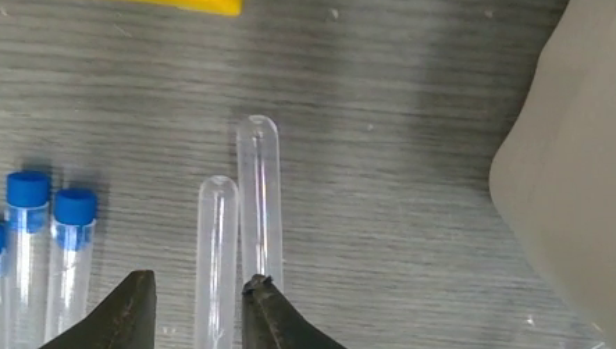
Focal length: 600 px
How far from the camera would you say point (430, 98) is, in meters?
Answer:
Roughly 0.191 meters
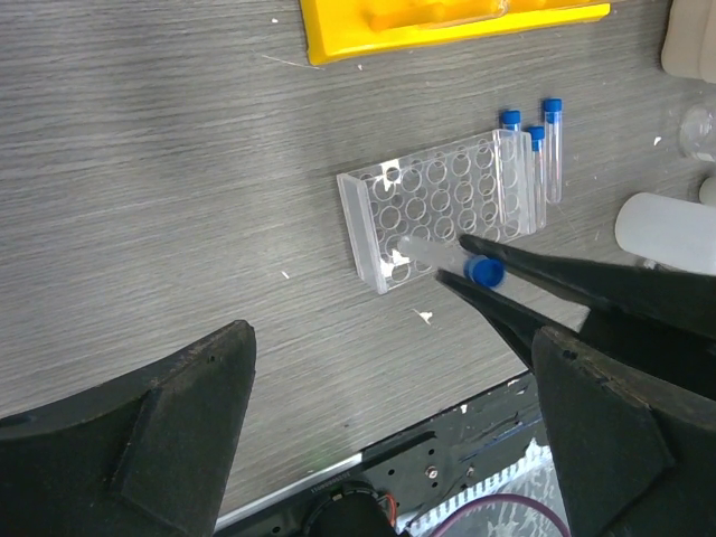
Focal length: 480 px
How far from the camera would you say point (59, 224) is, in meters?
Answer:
Roughly 0.261 meters
